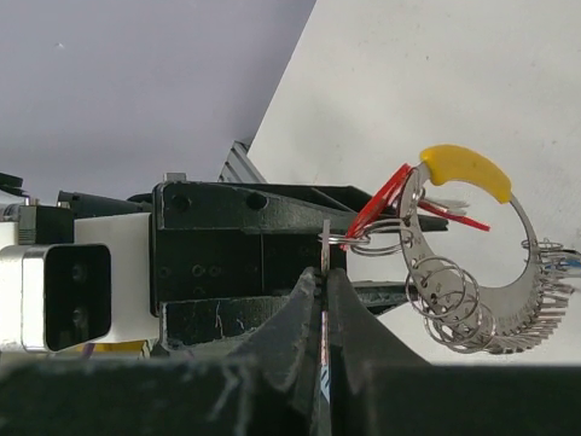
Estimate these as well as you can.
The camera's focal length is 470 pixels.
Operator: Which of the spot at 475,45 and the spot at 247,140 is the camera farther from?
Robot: My answer is the spot at 247,140.
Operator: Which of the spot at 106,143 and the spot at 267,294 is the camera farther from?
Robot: My answer is the spot at 106,143.
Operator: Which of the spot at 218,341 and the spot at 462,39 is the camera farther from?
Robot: My answer is the spot at 462,39.
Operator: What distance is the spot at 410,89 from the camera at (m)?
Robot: The spot at 410,89 sits about 0.539 m away.
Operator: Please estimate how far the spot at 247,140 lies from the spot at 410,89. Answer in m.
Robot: Looks like 0.418 m.
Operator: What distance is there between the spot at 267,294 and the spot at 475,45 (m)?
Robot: Approximately 0.385 m.
